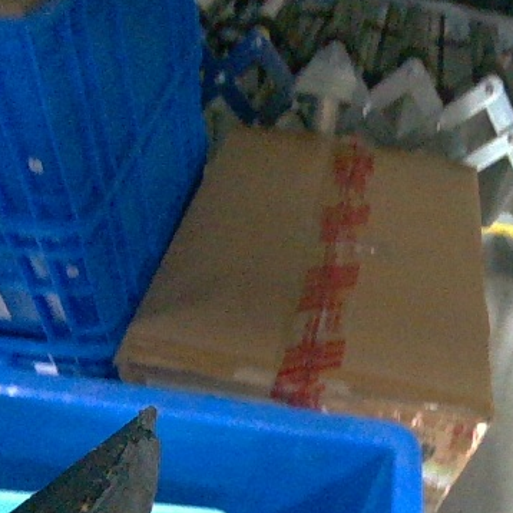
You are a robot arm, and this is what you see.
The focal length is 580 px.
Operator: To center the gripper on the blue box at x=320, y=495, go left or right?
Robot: left
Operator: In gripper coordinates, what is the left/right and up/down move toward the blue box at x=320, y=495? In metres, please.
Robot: left by 0.027 metres and down by 0.226 metres
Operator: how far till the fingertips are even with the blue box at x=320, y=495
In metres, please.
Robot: 0.185 metres
